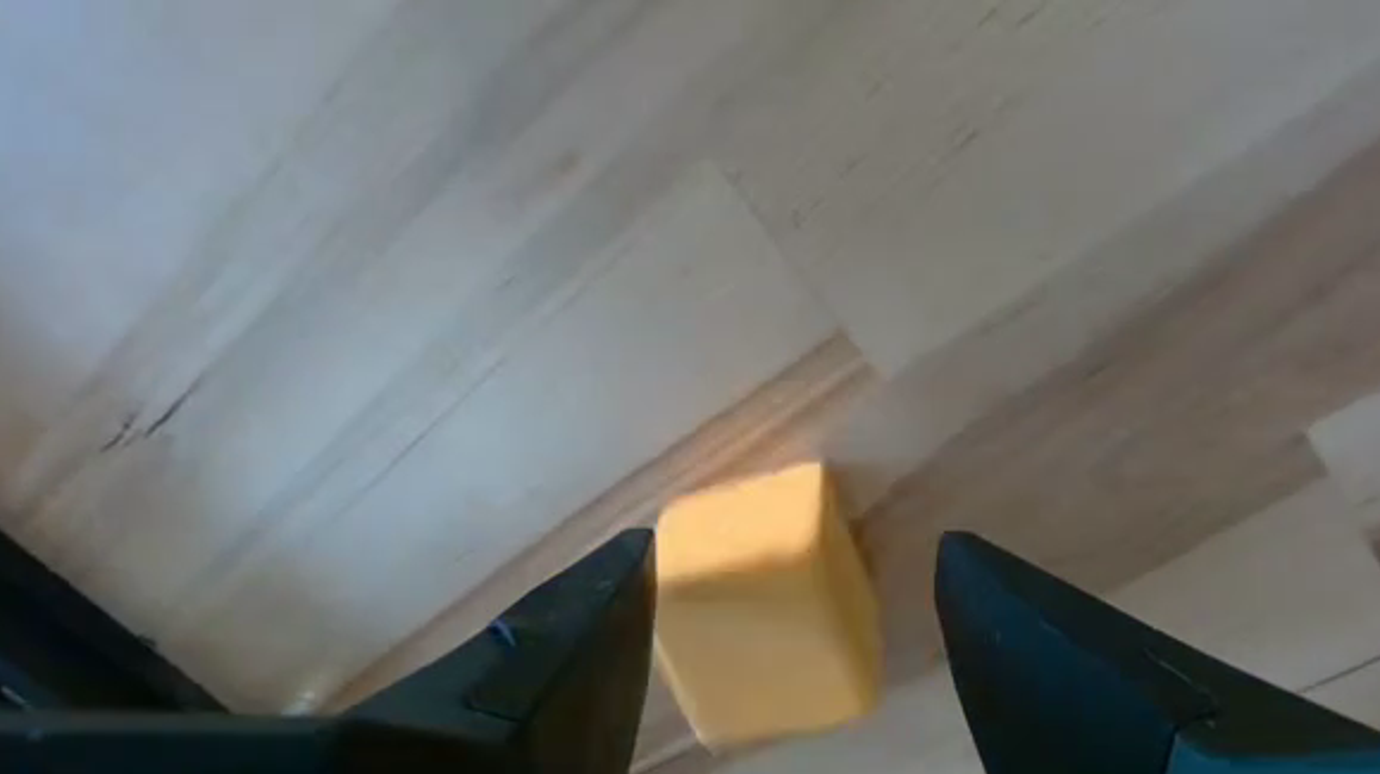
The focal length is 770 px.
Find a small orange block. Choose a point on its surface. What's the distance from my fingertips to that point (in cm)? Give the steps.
Where the fingertips would meet: at (811, 570), depth: about 11.0 cm
Small orange block: at (759, 606), depth: about 11.2 cm
Forward = object depth - fingertip depth = 11.2 - 11.0 = 0.2 cm
Right of the fingertips: about -0.7 cm
Down from the fingertips: about 0.6 cm
Straight-line distance = sqrt(forward^2 + right^2 + down^2) = sqrt(0.2^2 + (-0.7)^2 + 0.6^2) = 0.9 cm
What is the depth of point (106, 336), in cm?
13.0
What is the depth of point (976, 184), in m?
0.10
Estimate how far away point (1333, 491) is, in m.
0.12
